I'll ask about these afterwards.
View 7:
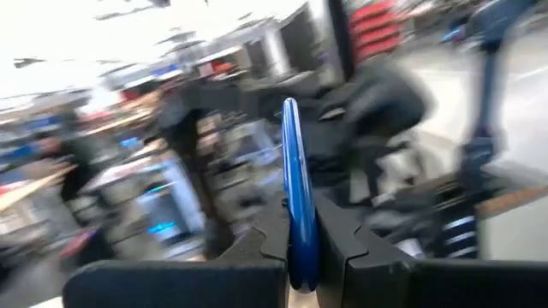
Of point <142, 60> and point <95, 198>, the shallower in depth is point <95, 198>.
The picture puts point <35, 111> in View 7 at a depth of 11.6 ft.
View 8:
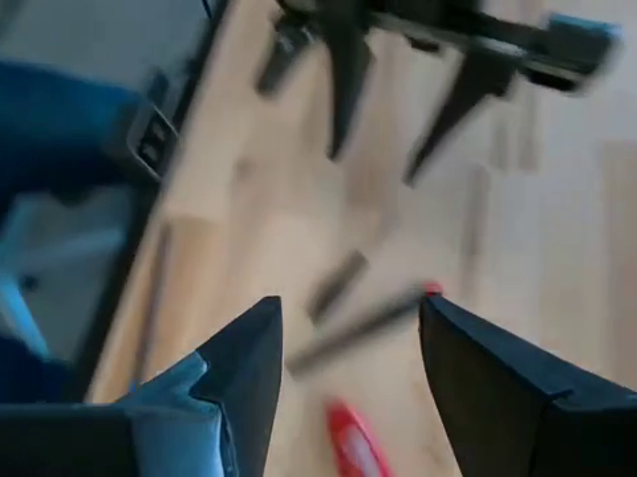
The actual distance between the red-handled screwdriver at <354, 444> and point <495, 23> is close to 0.8 ft.
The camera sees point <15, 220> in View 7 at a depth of 9.9 ft.
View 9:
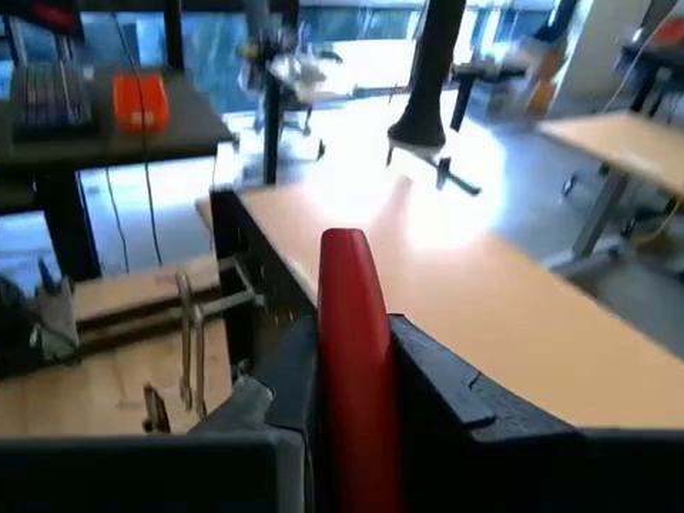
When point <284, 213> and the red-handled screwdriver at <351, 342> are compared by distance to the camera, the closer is the red-handled screwdriver at <351, 342>.
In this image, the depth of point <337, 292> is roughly 0.3 ft.
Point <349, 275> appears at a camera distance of 0.3 ft.
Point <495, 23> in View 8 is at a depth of 0.7 ft.
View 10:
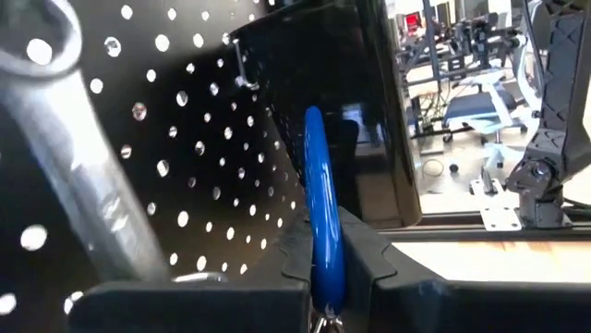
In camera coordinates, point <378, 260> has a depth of 0.2 ft.
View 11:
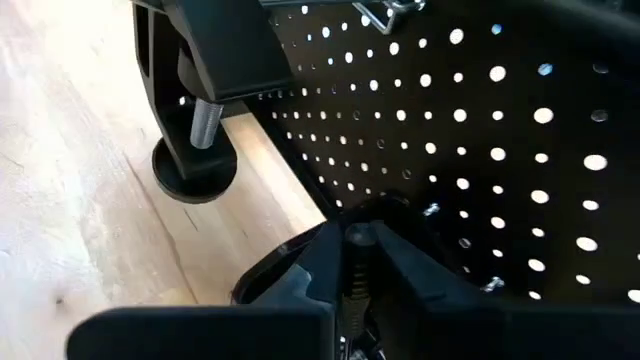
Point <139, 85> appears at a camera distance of 1.0 ft.
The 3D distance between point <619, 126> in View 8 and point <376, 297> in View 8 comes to 0.7 ft.
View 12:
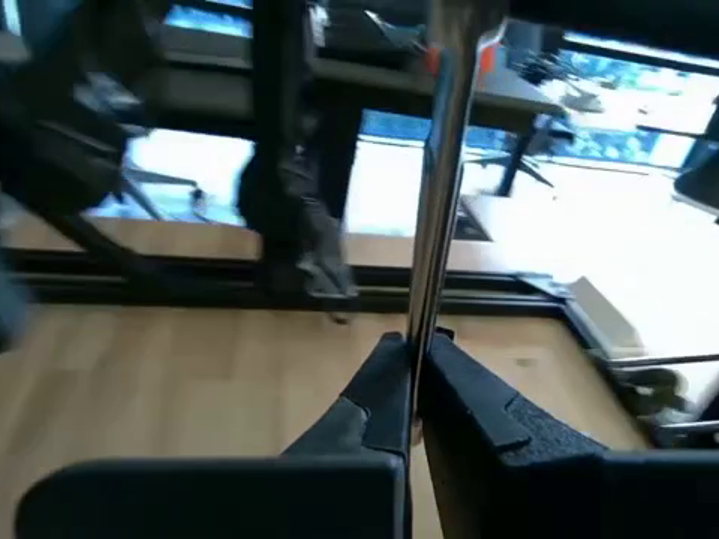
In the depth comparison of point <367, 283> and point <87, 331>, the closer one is point <87, 331>.
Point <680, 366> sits 1.9 ft from the camera.
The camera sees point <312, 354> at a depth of 1.7 ft.
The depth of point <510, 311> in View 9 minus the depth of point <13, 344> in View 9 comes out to 0.9 ft.
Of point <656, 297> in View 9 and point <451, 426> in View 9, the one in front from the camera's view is point <451, 426> in View 9.
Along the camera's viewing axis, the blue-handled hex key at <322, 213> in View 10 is 0.3 ft out.
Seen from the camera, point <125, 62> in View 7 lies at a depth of 12.6 ft.
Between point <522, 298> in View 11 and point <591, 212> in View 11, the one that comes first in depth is point <591, 212> in View 11.
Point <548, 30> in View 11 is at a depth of 0.4 ft.
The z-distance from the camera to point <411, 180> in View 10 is 0.6 ft.
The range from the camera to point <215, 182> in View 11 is 0.5 ft.
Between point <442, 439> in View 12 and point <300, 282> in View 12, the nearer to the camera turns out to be point <442, 439> in View 12.
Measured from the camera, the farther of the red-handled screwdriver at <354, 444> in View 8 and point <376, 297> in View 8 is point <376, 297> in View 8.
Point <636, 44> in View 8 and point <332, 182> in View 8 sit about 0.9 ft from each other.
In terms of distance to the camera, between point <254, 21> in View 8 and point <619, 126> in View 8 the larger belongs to point <254, 21> in View 8.
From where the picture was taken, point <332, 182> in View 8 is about 1.1 ft away.
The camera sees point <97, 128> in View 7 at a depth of 11.2 ft.
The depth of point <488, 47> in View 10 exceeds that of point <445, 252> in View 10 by 3.7 ft.
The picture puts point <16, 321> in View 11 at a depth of 0.6 ft.
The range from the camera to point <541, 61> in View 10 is 1.3 ft.
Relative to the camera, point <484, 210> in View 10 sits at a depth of 1.8 ft.
